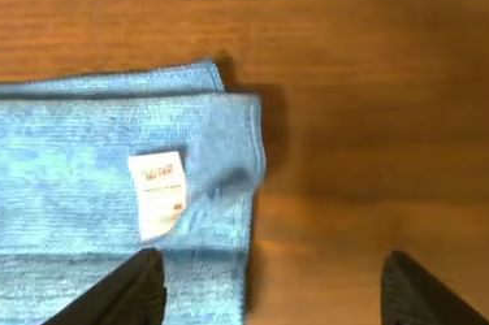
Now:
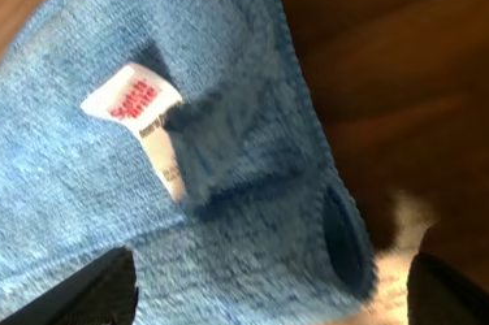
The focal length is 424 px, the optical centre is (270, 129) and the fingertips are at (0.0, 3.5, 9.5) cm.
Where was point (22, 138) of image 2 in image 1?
[45, 153]
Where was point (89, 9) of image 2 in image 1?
[160, 110]
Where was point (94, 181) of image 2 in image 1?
[80, 203]
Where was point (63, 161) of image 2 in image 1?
[58, 180]
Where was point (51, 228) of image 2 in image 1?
[8, 222]
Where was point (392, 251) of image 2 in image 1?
[253, 316]
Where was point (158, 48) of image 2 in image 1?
[186, 149]
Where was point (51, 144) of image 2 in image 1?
[63, 167]
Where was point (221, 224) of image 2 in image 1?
[173, 264]
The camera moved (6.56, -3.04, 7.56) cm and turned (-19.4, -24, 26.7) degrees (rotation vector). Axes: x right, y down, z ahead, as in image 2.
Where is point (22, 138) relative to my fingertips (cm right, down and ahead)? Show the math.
Match in image 1: (45, 153)
Lens distortion: small
Without the rotation = (45, 153) rotated by (19.4, 24, -26.7) degrees = (234, 66)
Shift in x = 234 - 22 = 212 px
Pixels from centre = 234 - 270 = -36 px
Depth = (focal length * move right - pixels from centre * move ahead) / shift = (424 * 6.56 - (-36) * 7.56) / 212 = (2781.44 - (-272.16)) / 212 = 3053.6 / 212 = 14.4 cm
Right of the camera = (x - centre x) * depth / focal length = (22 - 270) * 14.4 / 424 = -8.4 cm
Down from the camera = (y - centre y) * depth / focal length = (138 - 129) * 14.4 / 424 = 0.3 cm
From the fingertips = (right, down, depth) - fingertips = (-8.4, 0.3, 14.4) - (0.0, 3.5, 9.5) = (-8.4, -3.2, 4.9) cm
Would the fingertips close on that exact spot? no
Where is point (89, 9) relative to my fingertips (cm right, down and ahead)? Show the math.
Match in image 1: (160, 110)
Lens distortion: small
Without the rotation = (160, 110) rotated by (19.4, 24, -26.7) degrees = (303, -23)
Shift in x = 303 - 89 = 214 px
Pixels from centre = 303 - 270 = 33 px
Depth = (focal length * move right - pixels from centre * move ahead) / shift = (424 * 6.56 - 33 * 7.56) / 214 = (2781.44 - 249.48) / 214 = 2531.96 / 214 = 11.8 cm
Right of the camera = (x - centre x) * depth / focal length = (89 - 270) * 11.8 / 424 = -5.0 cm
Down from the camera = (y - centre y) * depth / focal length = (9 - 129) * 11.8 / 424 = -3.3 cm
From the fingertips = (right, down, depth) - fingertips = (-5.0, -3.3, 11.8) - (0.0, 3.5, 9.5) = (-5.0, -6.8, 2.3) cm
Would the fingertips close on that exact spot? no
